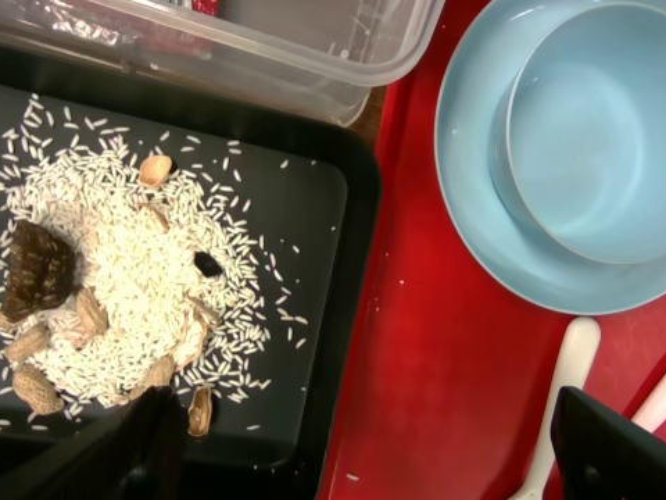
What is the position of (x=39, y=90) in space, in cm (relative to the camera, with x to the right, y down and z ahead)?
(-13.5, -7.4, 21.8)

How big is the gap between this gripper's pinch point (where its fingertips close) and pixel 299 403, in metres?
0.157

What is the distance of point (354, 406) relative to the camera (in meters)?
0.244

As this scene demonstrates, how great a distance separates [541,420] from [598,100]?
0.188m

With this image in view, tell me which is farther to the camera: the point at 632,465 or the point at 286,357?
the point at 286,357

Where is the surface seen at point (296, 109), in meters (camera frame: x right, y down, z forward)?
(-0.018, -0.071, 0.229)

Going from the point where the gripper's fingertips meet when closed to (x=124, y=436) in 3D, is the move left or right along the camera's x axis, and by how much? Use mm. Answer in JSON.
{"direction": "left", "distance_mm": 41}

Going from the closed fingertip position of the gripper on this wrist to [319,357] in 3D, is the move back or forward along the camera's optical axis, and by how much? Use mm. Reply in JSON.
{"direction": "forward", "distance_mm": 143}

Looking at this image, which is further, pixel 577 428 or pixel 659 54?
pixel 659 54

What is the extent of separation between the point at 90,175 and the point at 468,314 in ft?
0.676

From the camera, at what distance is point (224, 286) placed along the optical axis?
0.765 ft

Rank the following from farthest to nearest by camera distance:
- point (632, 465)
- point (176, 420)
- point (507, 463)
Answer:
point (507, 463) → point (176, 420) → point (632, 465)

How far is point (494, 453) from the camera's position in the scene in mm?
254

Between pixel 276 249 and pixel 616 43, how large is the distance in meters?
0.217

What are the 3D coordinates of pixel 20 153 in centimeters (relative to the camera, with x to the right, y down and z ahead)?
(-14.7, -4.5, 22.3)

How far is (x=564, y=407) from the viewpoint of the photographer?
0.087 m

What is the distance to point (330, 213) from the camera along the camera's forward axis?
23.7 centimetres

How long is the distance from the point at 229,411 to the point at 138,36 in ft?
0.615

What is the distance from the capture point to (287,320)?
23.9 cm

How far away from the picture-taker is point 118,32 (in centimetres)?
21.3

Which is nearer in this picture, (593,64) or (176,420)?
(176,420)

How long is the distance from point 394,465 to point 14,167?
24.5cm

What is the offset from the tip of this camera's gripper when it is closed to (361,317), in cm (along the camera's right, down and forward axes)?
(0.9, 0.2, 14.6)

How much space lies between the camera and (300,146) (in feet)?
0.728

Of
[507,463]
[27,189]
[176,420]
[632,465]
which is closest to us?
[632,465]

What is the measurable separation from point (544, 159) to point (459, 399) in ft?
0.471

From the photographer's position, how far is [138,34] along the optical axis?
0.213m
